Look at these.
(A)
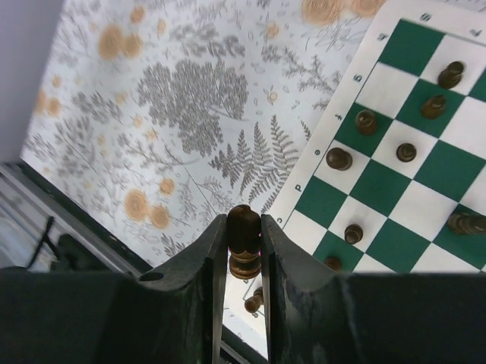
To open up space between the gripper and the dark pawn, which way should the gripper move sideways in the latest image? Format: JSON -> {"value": "left"}
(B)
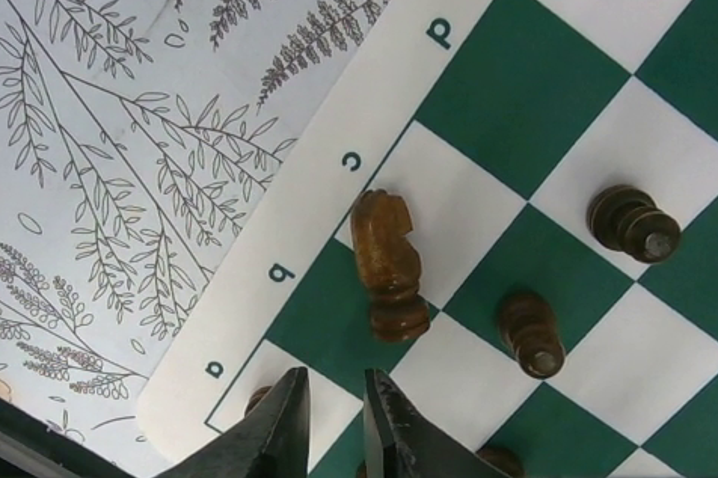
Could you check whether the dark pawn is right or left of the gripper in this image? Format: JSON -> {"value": "right"}
